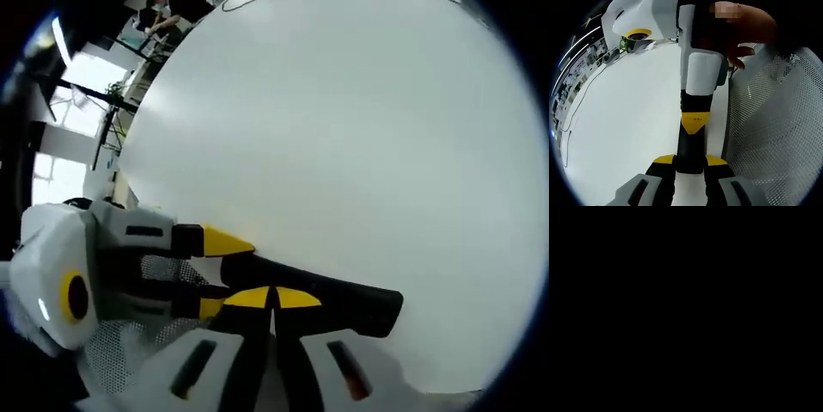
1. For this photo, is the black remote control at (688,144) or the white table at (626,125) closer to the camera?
the black remote control
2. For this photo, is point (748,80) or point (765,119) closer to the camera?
point (765,119)
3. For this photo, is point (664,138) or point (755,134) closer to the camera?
point (755,134)
